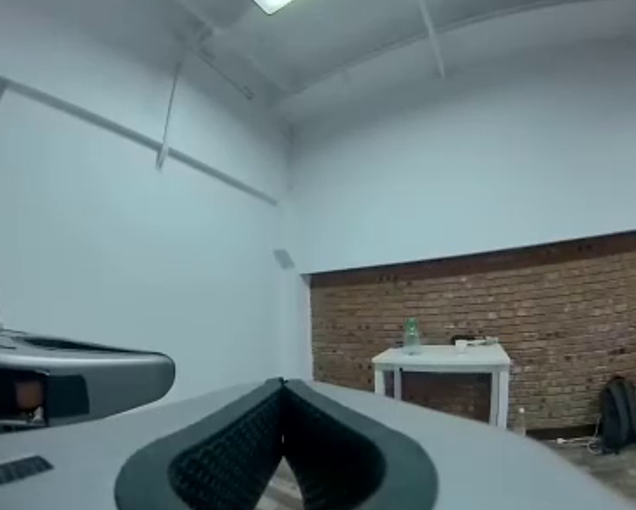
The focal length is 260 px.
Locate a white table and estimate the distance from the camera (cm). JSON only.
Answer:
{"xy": [440, 360], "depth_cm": 148.9}

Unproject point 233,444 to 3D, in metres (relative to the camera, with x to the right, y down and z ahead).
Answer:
(-0.024, 0.059, 0.069)

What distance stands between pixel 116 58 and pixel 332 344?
287.4cm

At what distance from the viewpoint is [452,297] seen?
1998mm

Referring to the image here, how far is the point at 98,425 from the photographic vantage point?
0.054m

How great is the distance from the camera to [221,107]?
2013mm

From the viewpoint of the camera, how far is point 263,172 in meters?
2.425

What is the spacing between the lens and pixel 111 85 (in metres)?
1.194

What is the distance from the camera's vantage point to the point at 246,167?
2224mm

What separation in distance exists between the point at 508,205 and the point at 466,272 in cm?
58.6

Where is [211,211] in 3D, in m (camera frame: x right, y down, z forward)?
(-0.796, -0.331, 1.866)

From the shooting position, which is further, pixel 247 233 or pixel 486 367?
pixel 247 233

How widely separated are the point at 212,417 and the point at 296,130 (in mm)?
3158

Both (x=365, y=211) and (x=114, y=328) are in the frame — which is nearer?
(x=114, y=328)

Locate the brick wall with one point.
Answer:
[558,314]

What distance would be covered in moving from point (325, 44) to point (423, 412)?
2757 mm

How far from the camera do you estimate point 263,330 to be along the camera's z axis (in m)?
2.233

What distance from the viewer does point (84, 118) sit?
1073 mm

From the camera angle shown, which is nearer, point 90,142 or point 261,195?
point 90,142
